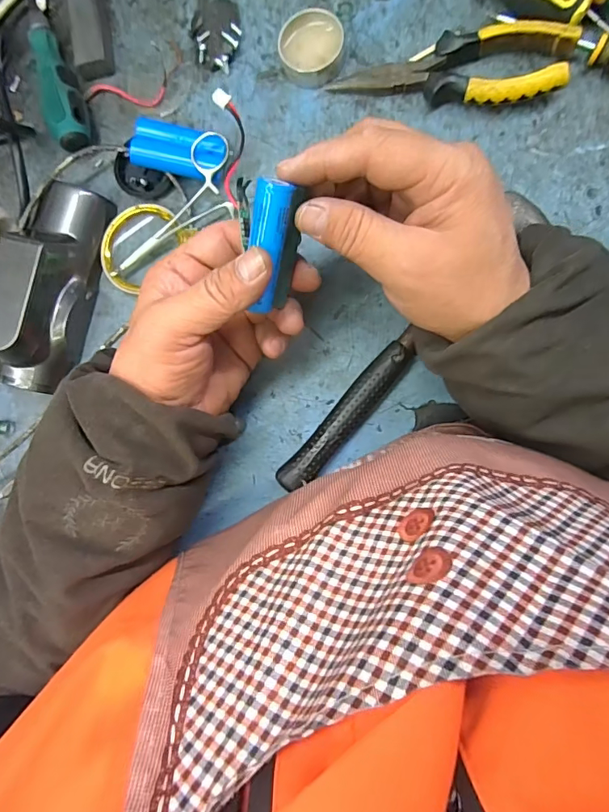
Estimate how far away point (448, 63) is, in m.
0.317
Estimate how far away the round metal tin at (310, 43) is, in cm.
34.5
